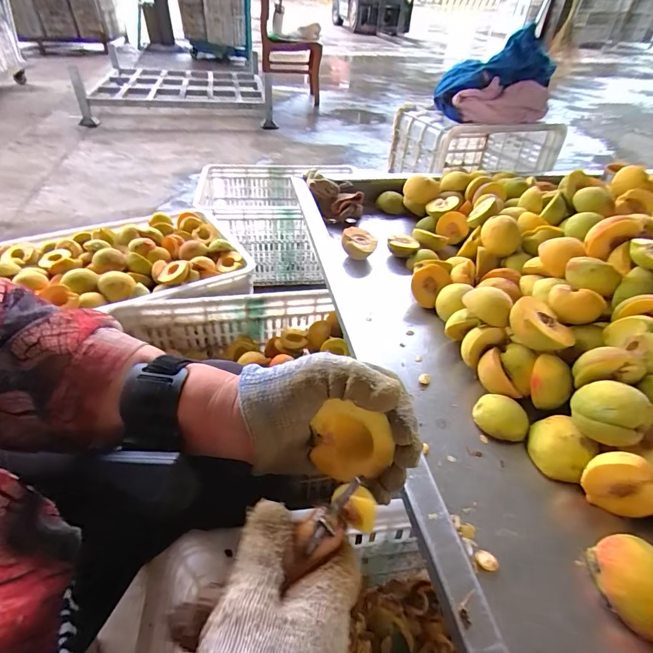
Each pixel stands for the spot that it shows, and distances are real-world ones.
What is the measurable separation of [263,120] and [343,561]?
2882mm

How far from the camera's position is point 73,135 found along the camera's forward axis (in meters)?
2.296

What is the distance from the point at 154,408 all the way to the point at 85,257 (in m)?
0.754

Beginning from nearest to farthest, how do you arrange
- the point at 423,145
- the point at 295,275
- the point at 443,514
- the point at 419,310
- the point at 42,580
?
the point at 42,580 → the point at 443,514 → the point at 419,310 → the point at 423,145 → the point at 295,275

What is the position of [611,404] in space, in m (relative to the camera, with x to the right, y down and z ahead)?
(0.261, 0.071, 0.357)

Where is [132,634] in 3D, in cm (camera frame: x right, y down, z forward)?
(-28.9, 45.9, 58.1)

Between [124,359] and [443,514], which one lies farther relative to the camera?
[443,514]

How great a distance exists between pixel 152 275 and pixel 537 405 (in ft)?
2.411

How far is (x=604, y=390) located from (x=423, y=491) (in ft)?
0.680

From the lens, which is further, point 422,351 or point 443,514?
point 422,351

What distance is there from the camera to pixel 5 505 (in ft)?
0.716

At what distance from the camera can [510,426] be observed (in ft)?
1.317

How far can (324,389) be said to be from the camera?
0.226 m

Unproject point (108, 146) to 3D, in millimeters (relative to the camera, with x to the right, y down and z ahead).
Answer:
(-1218, -1004, 2175)

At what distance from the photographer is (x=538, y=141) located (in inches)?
40.47

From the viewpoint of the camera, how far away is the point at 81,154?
210.2cm

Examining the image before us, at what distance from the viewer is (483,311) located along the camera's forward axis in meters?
0.467

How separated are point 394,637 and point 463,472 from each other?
310 mm

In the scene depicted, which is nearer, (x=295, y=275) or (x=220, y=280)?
(x=220, y=280)

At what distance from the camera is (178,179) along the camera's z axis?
73.55 inches

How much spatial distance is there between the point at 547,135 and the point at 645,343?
0.819 m

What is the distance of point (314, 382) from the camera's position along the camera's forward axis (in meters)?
0.226

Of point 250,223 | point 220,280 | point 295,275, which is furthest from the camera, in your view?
point 295,275
